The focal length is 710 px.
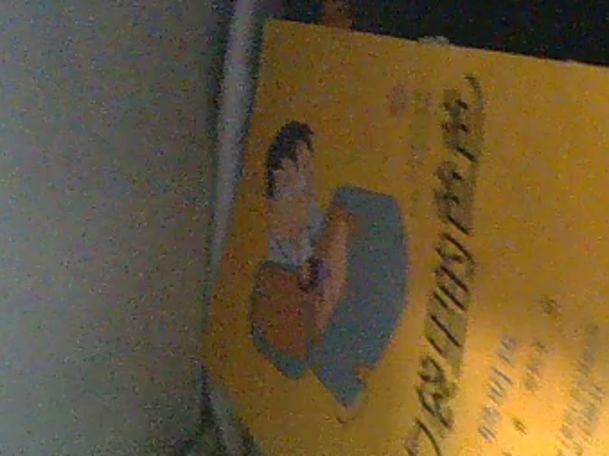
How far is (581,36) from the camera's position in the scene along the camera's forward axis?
0.140 m

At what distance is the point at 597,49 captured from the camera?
0.136 metres

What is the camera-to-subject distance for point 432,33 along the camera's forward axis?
18.5 centimetres

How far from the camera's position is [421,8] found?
19.1cm

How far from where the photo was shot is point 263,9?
26.7cm

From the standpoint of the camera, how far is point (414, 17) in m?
0.193
